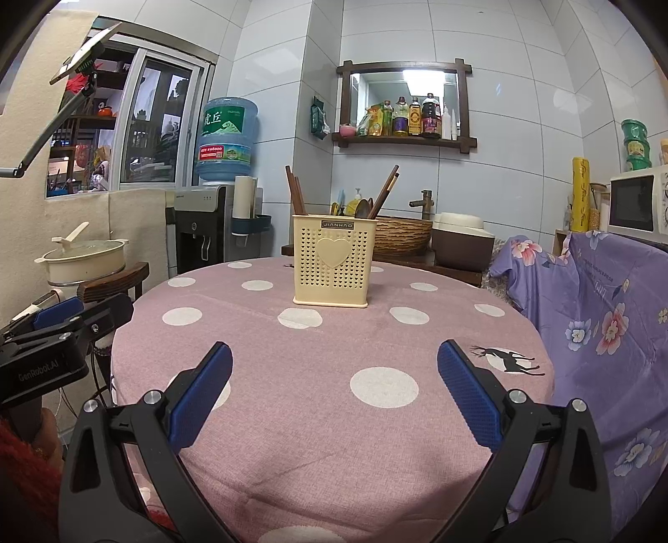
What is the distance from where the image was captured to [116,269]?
1.666 feet

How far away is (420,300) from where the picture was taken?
0.49m

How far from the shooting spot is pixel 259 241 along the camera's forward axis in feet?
3.83

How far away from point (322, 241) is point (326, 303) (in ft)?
0.35

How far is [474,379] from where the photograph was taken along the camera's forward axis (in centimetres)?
7.7

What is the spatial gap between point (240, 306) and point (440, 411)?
345mm

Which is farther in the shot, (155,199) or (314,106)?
(314,106)

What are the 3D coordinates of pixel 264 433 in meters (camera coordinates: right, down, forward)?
(-0.056, 0.130, 0.168)

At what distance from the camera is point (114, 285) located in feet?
1.39

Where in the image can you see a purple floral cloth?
(601, 318)

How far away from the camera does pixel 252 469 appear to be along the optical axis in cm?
13.2

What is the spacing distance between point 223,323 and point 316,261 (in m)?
0.18

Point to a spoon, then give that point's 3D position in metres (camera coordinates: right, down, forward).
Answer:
(362, 209), at (0.050, -0.108, 0.448)

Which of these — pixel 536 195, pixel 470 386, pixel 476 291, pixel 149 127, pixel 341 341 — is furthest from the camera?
pixel 536 195

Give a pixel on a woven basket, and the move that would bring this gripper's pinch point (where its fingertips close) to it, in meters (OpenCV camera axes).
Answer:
(403, 238), offset (0.252, -0.151, 0.789)

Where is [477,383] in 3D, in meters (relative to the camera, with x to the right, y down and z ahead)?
(0.051, 0.040, 0.074)

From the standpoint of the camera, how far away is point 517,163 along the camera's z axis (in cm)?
97.9

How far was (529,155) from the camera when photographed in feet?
3.07

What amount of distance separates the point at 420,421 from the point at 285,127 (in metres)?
1.17

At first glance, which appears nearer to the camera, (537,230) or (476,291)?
(476,291)
